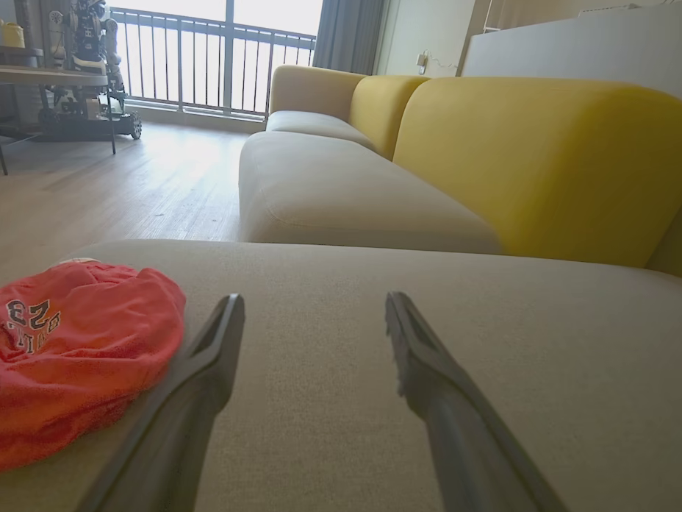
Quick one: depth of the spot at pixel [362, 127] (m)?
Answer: Roughly 2.399 meters from the viewpoint.
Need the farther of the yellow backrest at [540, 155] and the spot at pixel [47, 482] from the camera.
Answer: It's the yellow backrest at [540, 155].
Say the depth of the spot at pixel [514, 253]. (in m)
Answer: About 0.875 meters from the camera.
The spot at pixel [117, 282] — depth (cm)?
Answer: That's 29.0 centimeters.
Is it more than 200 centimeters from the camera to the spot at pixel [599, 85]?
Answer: No
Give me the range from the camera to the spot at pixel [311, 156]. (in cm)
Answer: The depth is 119.9 centimeters.
